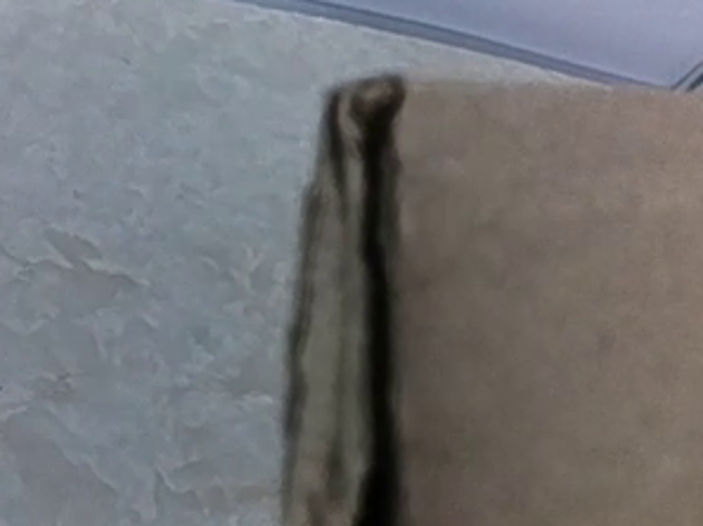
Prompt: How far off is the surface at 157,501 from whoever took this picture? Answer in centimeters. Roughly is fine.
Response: 33cm

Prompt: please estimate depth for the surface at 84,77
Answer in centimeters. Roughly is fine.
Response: 43cm

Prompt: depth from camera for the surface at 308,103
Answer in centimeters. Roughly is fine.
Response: 52cm

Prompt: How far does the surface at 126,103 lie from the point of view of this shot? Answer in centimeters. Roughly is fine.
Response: 44cm

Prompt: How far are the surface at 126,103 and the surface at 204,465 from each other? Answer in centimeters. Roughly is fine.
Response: 21cm

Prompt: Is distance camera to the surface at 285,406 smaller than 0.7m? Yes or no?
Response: yes

